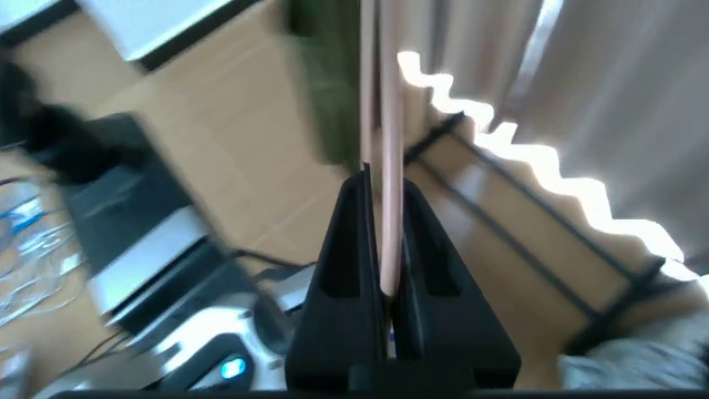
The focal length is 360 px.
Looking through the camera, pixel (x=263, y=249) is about 1.25m away.
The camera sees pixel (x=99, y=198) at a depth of 0.45m.
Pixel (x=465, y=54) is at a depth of 1.11m.
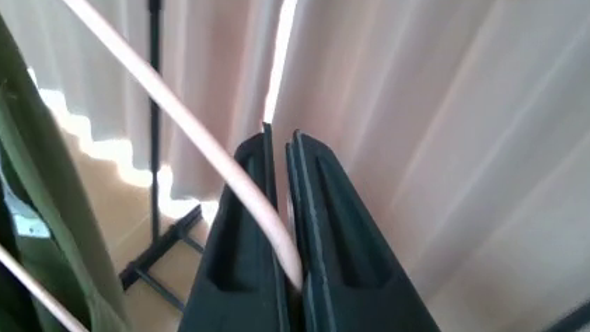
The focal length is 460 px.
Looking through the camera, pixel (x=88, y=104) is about 1.35m away.
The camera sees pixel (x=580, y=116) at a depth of 0.65m.
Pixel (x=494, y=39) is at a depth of 0.65m.
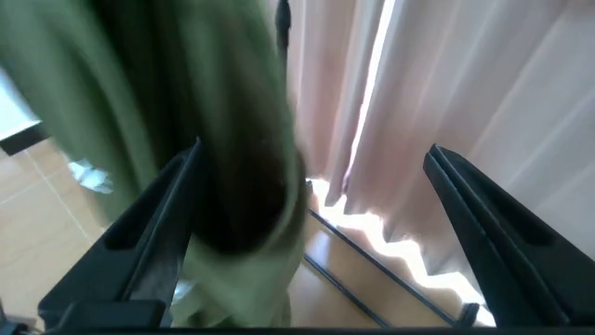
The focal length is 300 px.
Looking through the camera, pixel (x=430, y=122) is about 0.73m away.
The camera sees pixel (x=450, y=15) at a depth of 0.58m.
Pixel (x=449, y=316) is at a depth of 1.02m.
